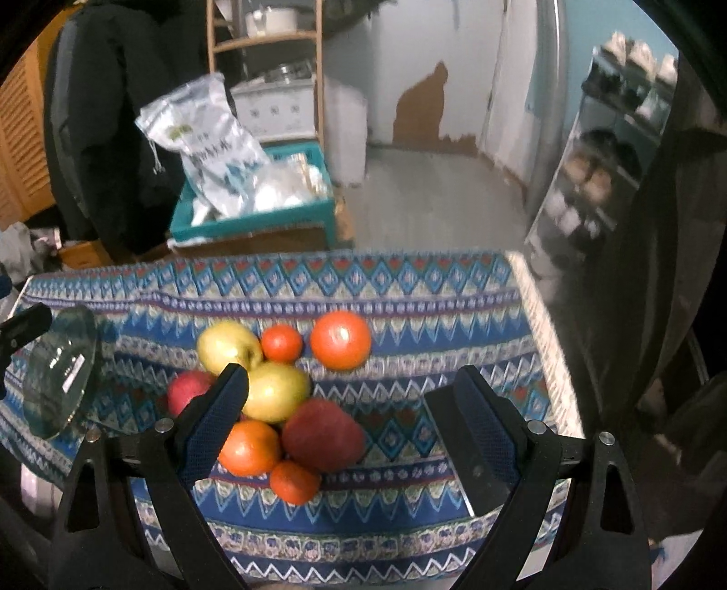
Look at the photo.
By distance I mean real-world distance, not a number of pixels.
- direct distance the point at 475,269–the point at 556,417: 24 cm
- the point at 332,111 distance from the point at 355,183: 36 cm
- depth of the point at 475,269: 38 cm
- point-to-point distance the point at 120,399–the point at 308,303: 28 cm
- range to the point at 556,417: 24 cm
